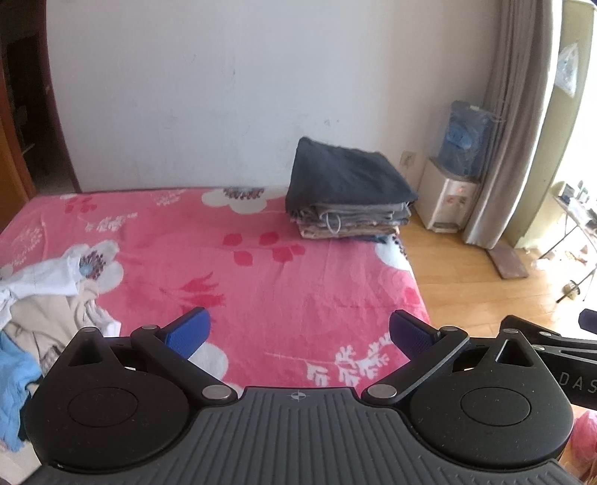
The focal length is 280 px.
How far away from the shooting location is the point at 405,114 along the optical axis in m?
1.306

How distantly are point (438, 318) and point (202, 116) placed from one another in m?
1.536

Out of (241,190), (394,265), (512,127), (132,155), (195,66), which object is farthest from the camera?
(132,155)

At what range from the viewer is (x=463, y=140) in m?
1.161

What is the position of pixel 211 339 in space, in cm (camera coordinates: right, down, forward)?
(-15.7, 17.4, 45.7)

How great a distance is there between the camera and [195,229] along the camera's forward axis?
67.1 centimetres

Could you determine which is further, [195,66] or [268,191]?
[195,66]

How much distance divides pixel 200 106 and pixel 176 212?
0.876m

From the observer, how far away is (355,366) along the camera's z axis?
1.390 ft

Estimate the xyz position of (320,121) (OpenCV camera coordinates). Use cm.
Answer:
(11.3, -63.7, 136.3)

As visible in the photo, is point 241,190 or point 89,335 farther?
point 241,190

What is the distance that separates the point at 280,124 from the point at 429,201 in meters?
0.945

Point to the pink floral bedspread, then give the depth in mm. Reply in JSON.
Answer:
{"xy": [261, 283], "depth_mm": 558}

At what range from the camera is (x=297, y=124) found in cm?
137.4

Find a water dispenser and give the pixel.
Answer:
[453, 194]

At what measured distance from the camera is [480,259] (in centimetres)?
133.3

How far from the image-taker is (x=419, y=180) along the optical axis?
5.145 ft

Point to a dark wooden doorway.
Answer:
(22,123)

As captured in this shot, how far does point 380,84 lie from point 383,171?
0.877m

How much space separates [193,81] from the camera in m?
1.193
